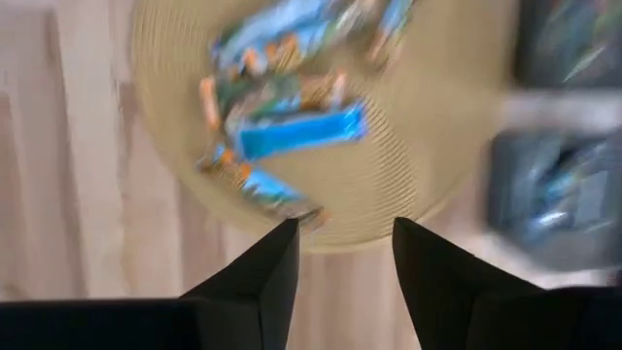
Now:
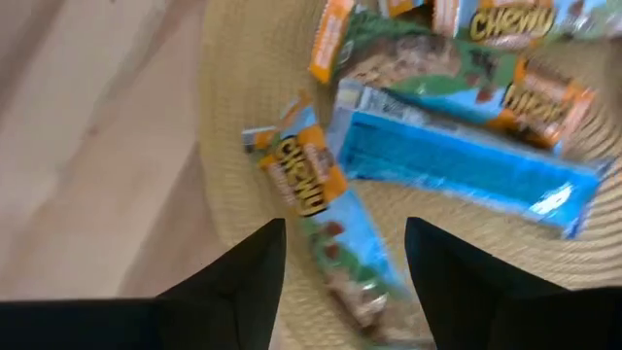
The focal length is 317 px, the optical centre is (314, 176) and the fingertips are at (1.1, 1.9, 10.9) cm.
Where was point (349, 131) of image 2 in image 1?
[242, 140]
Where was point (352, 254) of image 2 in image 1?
[266, 194]
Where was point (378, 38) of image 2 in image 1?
[233, 95]
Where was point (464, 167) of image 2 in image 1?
[297, 135]
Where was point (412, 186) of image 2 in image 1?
[282, 153]
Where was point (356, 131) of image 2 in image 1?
[245, 139]
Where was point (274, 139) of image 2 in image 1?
[210, 163]
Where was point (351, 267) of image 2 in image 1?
[268, 199]
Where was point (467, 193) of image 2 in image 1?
[306, 145]
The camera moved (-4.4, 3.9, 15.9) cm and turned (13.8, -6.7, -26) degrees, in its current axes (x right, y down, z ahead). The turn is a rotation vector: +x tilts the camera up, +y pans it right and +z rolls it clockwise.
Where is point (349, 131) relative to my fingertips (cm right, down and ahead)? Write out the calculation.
Same point in image 1: (242, 140)
Lens distortion: small
With the camera's turn undone = (242, 140) rotated by (-13.8, 6.7, 26) degrees = (285, 195)
Parallax in x = 285 - 349 = -64 px
Pixels from centre = 285 - 314 = -29 px
Depth = (focal length · move right - pixels from centre · move ahead) / parallax = (317 · (-4.4) - (-29) · 15.9) / (-64) = (-1394.8 - (-461.1)) / (-64) = -933.7 / (-64) = 14.6 cm
Right of the camera = (x - centre x) · depth / focal length = (349 - 314) · 14.6 / 317 = 1.6 cm
Down from the camera = (y - centre y) · depth / focal length = (131 - 176) · 14.6 / 317 = -2.1 cm
From the fingertips = (right, down, depth) - fingertips = (1.6, -2.1, 14.6) - (1.1, 1.9, 10.9) = (0.5, -4.0, 3.7) cm
Would closing now pinch that exact spot? no
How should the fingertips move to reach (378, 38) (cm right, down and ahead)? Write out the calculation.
Same point in image 1: (233, 95)
Lens distortion: small
With the camera's turn undone = (233, 95) rotated by (-13.8, 6.7, 26) degrees = (297, 154)
Parallax in y = 154 - 38 = 116 px
Pixels from centre = 154 - 176 = -22 px
Depth = (focal length · move down - pixels from centre · move ahead) / parallax = (317 · 3.9 - (-22) · 15.9) / 116 = (1236.3 - (-349.8)) / 116 = 1586.1 / 116 = 13.7 cm
Right of the camera = (x - centre x) · depth / focal length = (378 - 314) · 13.7 / 317 = 2.8 cm
Down from the camera = (y - centre y) · depth / focal length = (38 - 176) · 13.7 / 317 = -6.0 cm
From the fingertips = (right, down, depth) - fingertips = (2.8, -6.0, 13.7) - (1.1, 1.9, 10.9) = (1.7, -7.9, 2.8) cm
Would closing now pinch that exact spot? no
